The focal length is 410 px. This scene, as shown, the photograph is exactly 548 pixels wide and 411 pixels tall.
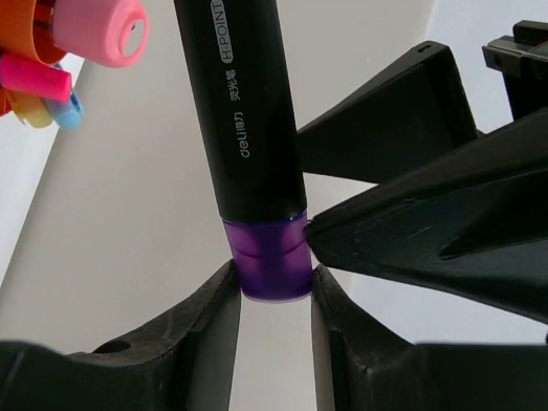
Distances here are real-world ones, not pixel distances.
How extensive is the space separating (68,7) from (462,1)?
667 millimetres

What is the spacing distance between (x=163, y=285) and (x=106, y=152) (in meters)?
0.22

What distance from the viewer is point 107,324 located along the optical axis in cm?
64.5

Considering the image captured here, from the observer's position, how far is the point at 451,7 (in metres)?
0.68

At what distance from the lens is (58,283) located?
635mm

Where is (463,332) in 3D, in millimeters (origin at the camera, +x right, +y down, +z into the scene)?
(346, 232, 726)

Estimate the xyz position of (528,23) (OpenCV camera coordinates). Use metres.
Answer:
(0.088, -0.063, 0.140)

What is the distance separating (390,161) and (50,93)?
0.625 ft

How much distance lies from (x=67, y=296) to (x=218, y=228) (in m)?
0.25

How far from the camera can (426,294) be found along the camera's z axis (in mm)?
715

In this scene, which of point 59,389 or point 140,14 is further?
point 140,14

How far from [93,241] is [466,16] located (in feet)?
2.32

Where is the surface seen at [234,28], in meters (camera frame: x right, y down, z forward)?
(-0.009, -0.042, 0.100)

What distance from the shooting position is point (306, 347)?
2.231 feet

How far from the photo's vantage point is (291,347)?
2.222ft

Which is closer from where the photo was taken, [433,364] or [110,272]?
[433,364]

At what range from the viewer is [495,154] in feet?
0.30

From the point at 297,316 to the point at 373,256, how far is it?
593 mm

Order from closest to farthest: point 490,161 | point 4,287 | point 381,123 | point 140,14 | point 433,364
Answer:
point 433,364 < point 490,161 < point 381,123 < point 140,14 < point 4,287

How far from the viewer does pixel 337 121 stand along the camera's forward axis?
169mm

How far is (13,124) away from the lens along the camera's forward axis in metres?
0.47

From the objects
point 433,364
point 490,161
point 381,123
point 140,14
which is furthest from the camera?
point 140,14
